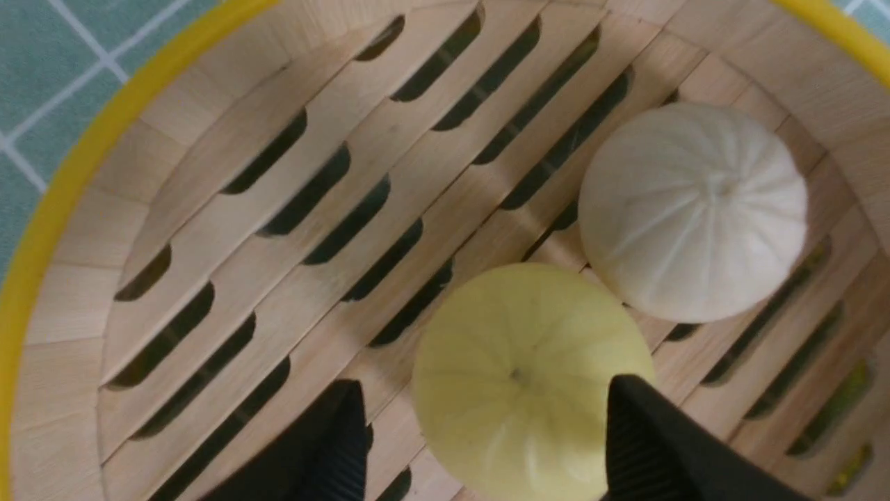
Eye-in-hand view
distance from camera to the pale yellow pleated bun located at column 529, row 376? Around 5.2 inches.
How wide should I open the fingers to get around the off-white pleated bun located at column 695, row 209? The off-white pleated bun located at column 695, row 209: about 2.0 inches.
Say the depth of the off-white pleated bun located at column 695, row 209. About 5.4 inches from the camera.
